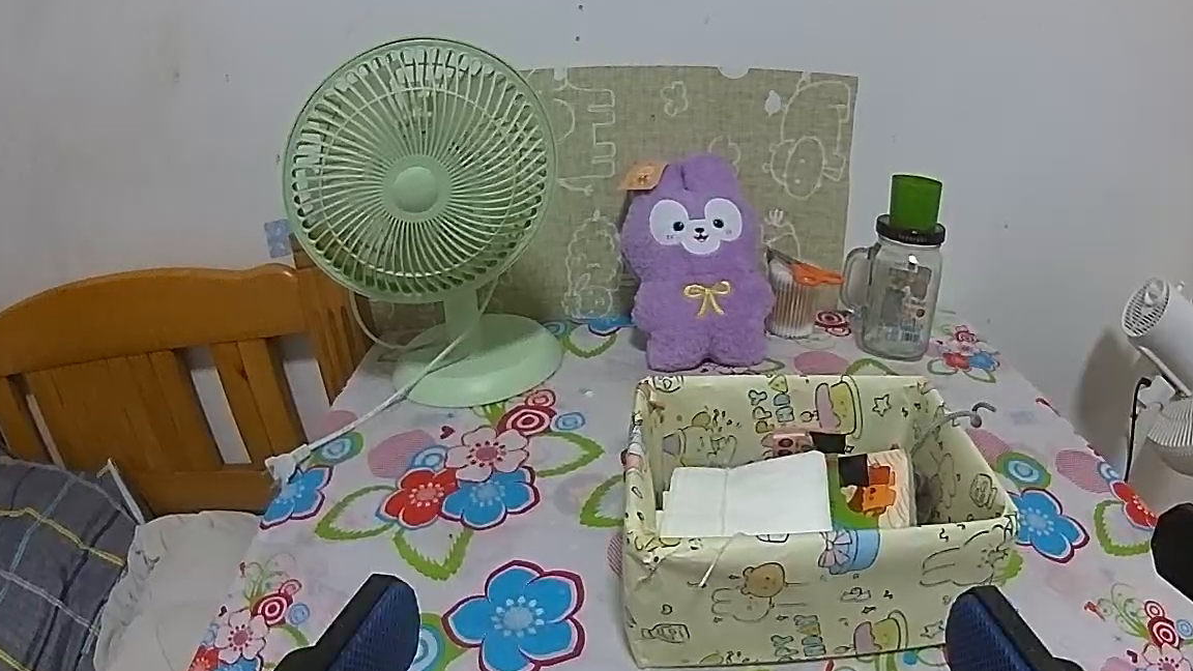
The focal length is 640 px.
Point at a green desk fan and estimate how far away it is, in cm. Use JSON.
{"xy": [424, 214], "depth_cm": 42.6}
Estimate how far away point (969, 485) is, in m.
0.326
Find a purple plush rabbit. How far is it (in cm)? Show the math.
Location: (695, 276)
Edges: (630, 274), (765, 253)
Span in pixels = √((765 - 630)² + (274 - 253)²) = 137 px
Actual span ≈ 13.6 cm
Distance from the camera = focal length × actual span / span in pixels = 640 × 13.6 / 137 = 63.5 cm
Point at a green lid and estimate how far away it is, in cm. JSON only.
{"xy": [914, 203], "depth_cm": 56.6}
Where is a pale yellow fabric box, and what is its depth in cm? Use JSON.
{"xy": [817, 597], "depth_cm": 28.8}
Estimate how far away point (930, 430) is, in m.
0.360
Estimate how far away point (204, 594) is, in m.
0.431
